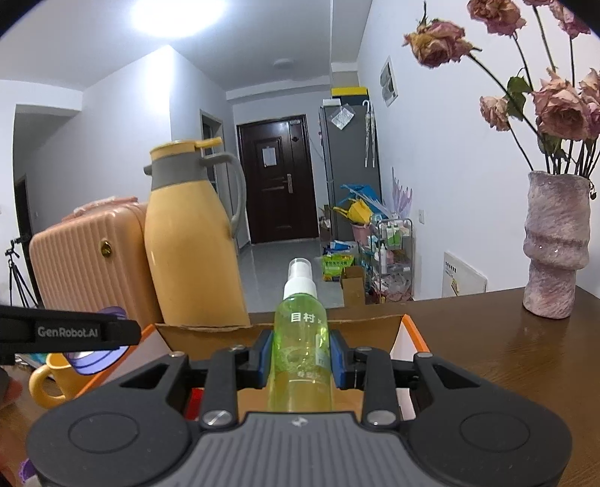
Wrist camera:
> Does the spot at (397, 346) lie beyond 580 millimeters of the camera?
No
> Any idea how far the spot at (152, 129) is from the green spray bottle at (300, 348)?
2948 millimeters
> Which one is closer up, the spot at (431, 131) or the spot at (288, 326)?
The spot at (288, 326)
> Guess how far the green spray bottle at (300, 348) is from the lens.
120 millimeters
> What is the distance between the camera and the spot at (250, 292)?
2820 millimeters
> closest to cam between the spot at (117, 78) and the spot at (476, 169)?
The spot at (476, 169)
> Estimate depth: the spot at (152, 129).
2233 millimeters
